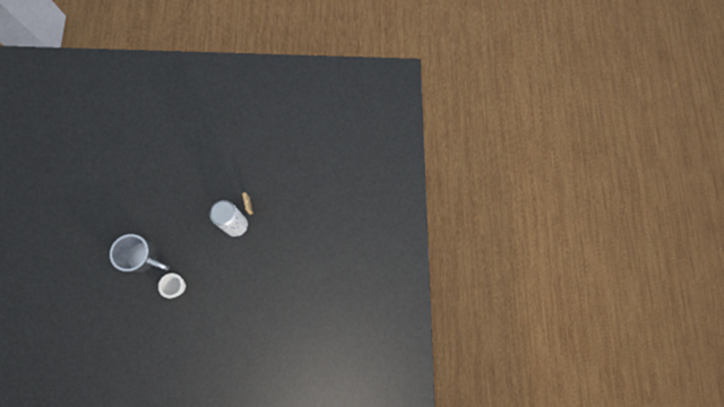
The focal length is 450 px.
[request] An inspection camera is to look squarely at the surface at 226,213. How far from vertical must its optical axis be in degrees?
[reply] 1
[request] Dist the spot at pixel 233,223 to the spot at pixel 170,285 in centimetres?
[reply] 23
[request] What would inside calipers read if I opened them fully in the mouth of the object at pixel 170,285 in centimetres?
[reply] 4
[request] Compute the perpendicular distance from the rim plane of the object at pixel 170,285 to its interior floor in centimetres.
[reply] 3
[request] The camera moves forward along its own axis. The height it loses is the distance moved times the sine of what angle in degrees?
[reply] 76
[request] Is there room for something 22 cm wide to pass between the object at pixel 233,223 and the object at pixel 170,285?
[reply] Nope
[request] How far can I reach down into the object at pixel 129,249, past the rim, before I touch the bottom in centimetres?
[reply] 7
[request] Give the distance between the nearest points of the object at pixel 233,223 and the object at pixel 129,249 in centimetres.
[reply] 14
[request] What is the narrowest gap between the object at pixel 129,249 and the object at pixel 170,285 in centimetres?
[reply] 1
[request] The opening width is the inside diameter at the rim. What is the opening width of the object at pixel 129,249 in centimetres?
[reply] 7
